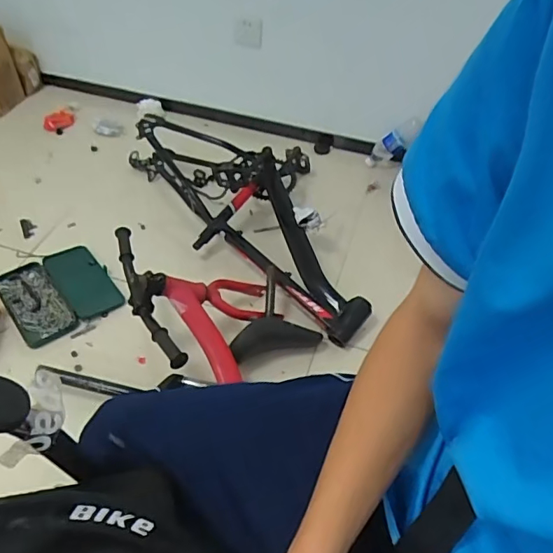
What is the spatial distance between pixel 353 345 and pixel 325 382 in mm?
627

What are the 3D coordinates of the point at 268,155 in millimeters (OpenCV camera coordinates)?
(-22, -337, 1421)

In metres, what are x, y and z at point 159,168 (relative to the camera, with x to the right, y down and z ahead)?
(-0.365, -0.337, 1.586)

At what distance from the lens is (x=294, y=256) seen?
1.343 meters

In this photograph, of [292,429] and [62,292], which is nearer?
[292,429]

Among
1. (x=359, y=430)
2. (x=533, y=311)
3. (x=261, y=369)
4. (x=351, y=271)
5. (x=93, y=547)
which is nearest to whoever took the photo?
(x=533, y=311)

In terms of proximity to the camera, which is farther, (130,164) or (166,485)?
(130,164)

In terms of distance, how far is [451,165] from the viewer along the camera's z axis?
0.989ft

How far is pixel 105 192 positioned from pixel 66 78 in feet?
2.170

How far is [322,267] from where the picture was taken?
135.2 centimetres

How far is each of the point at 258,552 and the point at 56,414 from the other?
0.238m

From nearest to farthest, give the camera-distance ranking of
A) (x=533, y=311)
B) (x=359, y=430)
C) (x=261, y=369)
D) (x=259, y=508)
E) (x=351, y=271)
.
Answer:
(x=533, y=311)
(x=359, y=430)
(x=259, y=508)
(x=261, y=369)
(x=351, y=271)

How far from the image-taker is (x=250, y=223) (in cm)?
146.8

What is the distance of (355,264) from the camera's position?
4.672 feet

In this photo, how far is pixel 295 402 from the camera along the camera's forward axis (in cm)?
58.7

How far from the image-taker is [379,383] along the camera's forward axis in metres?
0.417

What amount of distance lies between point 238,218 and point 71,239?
0.472 m

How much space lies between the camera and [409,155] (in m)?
0.364

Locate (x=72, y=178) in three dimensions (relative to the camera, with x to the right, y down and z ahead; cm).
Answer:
(-62.8, -30.3, 156.8)

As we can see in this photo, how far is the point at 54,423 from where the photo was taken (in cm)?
45.1

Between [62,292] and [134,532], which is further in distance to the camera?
[62,292]

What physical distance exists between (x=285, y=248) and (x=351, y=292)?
0.209m

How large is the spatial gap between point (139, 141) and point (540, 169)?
1.436 metres
